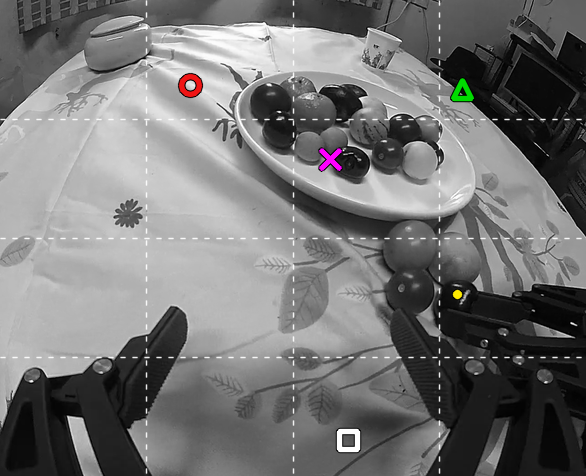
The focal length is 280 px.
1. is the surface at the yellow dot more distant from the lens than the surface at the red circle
no
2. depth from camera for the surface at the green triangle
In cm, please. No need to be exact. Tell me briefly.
That's 99 centimeters.
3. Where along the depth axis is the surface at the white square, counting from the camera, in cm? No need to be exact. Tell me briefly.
It's roughly 12 centimeters from the lens.
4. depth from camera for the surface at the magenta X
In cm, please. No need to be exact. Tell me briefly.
Approximately 25 centimeters.
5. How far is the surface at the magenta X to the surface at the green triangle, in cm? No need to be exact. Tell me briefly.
That's roughly 122 centimeters.
